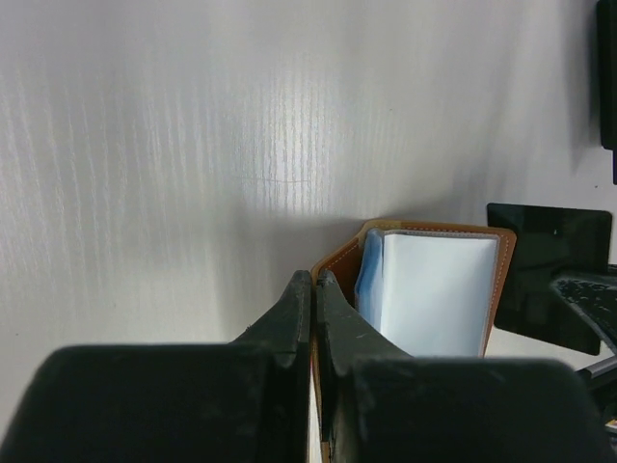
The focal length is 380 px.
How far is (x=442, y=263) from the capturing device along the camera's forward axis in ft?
0.610

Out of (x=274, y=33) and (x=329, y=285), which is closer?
(x=329, y=285)

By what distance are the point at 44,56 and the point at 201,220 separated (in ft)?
0.256

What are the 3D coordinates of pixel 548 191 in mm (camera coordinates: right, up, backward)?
(164, 28, -260)

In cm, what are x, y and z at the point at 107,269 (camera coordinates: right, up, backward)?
(-8.5, -1.5, -15.4)

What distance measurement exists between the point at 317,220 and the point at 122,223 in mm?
88

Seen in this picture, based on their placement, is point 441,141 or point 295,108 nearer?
point 295,108

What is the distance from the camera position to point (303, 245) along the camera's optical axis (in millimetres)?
190

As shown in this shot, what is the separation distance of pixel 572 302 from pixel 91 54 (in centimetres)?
23.1

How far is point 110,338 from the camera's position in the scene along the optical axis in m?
0.164

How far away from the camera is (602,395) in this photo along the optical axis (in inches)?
15.94

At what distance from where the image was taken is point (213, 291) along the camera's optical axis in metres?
0.177

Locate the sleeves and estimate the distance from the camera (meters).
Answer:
(429, 289), 0.188 meters

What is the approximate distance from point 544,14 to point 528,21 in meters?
0.012

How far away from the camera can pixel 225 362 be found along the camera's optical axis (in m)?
0.033

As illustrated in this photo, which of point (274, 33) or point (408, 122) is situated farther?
point (408, 122)

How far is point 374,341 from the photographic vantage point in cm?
8.1

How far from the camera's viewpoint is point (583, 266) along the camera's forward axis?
175 mm
